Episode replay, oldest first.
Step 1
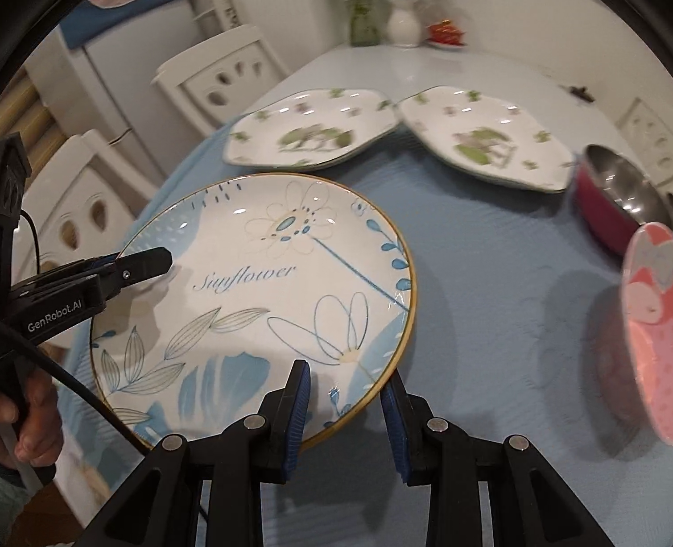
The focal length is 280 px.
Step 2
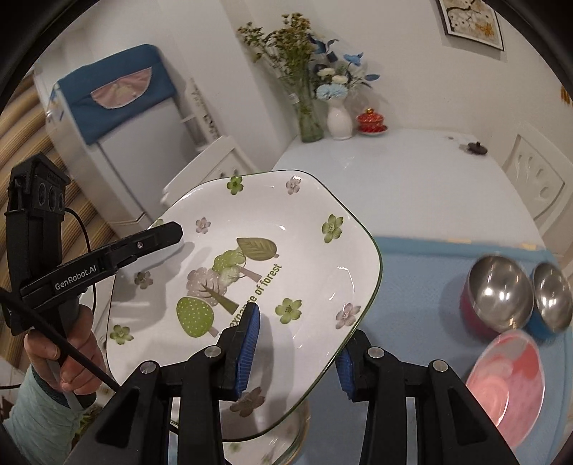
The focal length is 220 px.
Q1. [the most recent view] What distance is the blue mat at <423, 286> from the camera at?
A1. The blue mat at <423, 286> sits about 0.28m away.

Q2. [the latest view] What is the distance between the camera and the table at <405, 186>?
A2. Maybe 0.44m.

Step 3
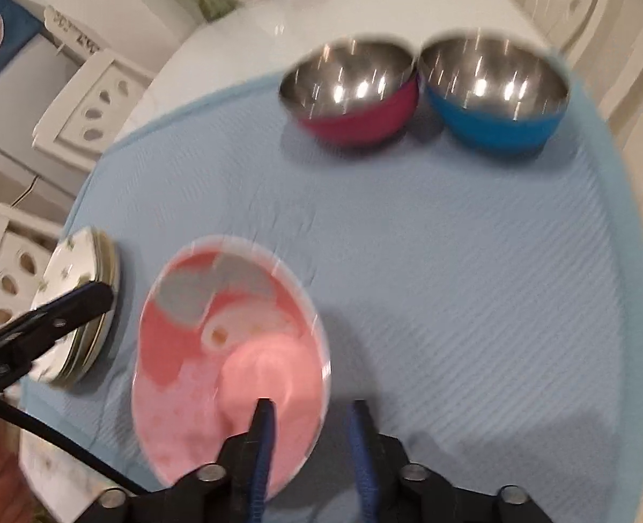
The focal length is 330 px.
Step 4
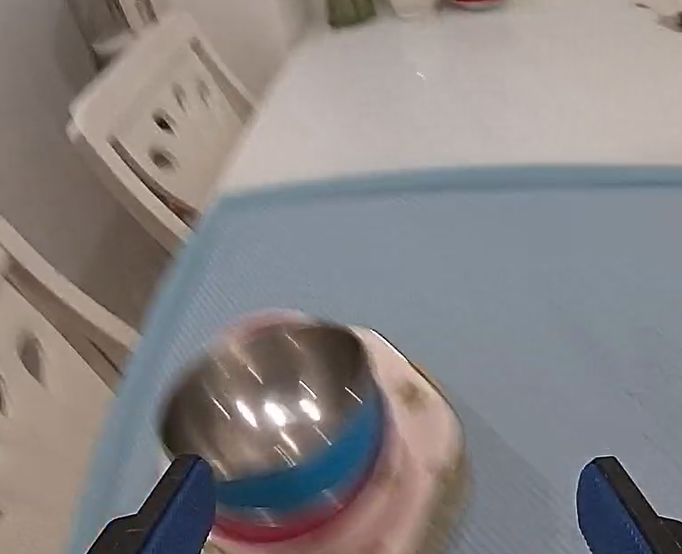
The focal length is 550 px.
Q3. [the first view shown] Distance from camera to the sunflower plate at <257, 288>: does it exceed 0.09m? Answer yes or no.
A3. Yes

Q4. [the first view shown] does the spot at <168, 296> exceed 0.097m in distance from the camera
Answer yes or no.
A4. Yes

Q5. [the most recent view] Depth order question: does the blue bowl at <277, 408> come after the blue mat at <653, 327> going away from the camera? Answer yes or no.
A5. No

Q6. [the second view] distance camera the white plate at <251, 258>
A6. It's 0.16m away.

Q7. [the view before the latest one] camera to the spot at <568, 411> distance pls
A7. 0.13m from the camera.

